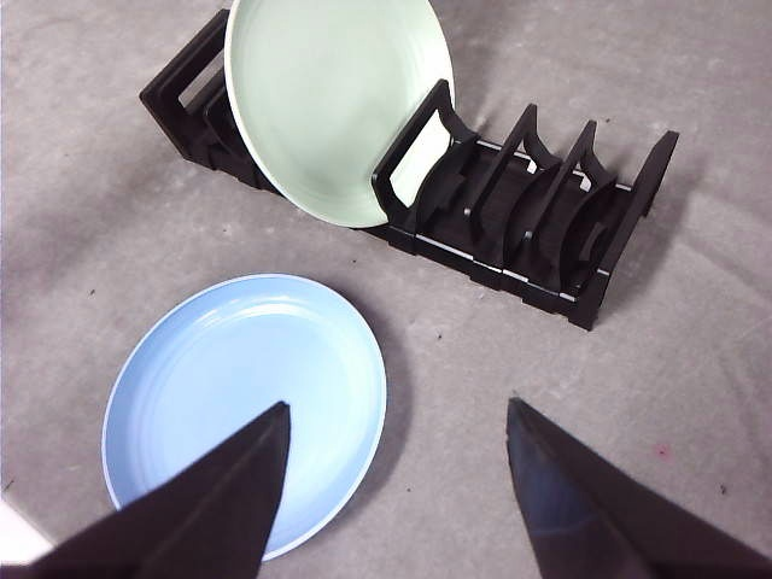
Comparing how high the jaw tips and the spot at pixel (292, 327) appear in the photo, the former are lower.
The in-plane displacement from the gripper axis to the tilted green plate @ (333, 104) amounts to 0.046 m to the left and 0.053 m up.
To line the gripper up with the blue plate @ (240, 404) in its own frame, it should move 0.111 m to the left and 0.147 m down.
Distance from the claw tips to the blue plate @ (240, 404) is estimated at 0.294 m.
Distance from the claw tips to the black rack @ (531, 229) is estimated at 0.238 m.
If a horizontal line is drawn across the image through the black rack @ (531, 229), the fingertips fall below it.
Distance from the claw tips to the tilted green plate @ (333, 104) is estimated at 0.329 m.
